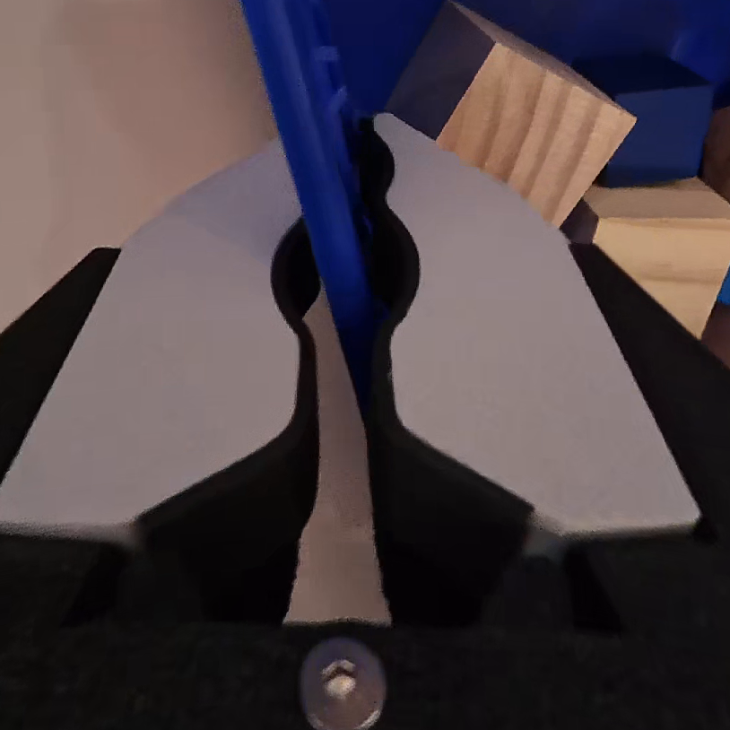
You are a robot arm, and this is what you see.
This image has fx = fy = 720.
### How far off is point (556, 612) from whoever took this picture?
6.3 centimetres.

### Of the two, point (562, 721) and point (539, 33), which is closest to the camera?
Point (562, 721).

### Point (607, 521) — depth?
6.9 centimetres.

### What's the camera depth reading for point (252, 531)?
7.7 centimetres.

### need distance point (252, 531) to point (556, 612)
2.9 centimetres.

